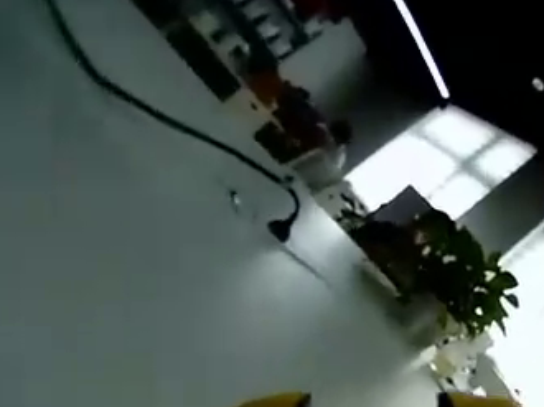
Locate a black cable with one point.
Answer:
(129, 99)

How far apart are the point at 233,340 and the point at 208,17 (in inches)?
123.11

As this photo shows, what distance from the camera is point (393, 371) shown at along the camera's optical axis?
1.505ft

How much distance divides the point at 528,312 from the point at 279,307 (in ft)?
8.151

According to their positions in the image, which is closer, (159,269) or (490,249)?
(159,269)

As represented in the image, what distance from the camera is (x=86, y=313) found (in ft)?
0.462

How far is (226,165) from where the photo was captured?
0.549 metres

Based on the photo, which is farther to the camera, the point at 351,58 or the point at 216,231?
the point at 351,58

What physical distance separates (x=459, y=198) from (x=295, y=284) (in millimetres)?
3148

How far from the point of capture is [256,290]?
31.5cm

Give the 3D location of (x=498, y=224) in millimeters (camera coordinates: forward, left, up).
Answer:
(2498, -1925, -154)

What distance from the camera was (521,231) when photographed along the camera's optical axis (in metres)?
2.303

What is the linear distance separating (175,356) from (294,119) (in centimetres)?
308.1

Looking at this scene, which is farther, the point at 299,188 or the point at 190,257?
the point at 299,188

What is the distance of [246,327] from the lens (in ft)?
0.830

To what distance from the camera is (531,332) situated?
5.867 feet

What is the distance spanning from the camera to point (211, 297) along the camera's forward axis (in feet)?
0.808

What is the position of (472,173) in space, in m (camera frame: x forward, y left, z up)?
(3.081, -2.004, 0.346)
